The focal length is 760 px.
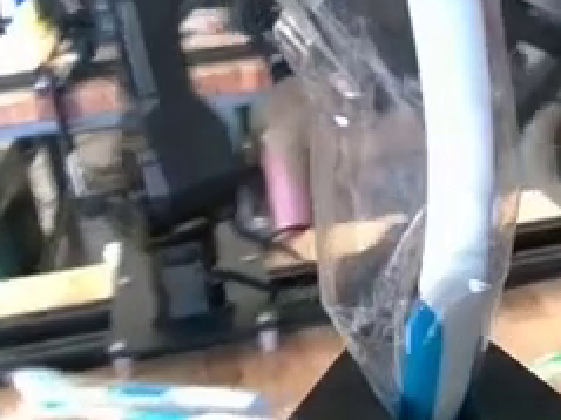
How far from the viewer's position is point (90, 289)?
0.69 metres

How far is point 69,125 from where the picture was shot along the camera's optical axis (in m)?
1.49

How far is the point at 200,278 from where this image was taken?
0.57 meters

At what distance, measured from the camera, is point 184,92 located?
52.4 cm

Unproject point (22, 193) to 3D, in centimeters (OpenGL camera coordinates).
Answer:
(-68.2, 4.1, -210.4)

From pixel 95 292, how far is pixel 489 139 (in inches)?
25.35

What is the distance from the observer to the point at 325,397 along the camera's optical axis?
79mm

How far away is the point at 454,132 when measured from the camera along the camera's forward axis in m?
0.07

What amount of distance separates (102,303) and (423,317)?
0.59 meters

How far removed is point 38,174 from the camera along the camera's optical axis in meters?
2.39

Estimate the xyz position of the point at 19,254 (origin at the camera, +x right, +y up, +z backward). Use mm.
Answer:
(-636, -112, -1938)

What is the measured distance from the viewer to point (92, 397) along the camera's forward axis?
52.7 cm

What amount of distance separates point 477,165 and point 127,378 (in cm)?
50.7

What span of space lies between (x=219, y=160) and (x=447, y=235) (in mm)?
466

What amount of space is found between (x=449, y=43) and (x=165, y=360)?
0.52 m

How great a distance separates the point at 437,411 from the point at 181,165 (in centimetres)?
45.2

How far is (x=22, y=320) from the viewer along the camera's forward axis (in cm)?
63.4

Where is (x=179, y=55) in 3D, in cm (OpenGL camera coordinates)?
(-6.6, 10.3, -52.0)
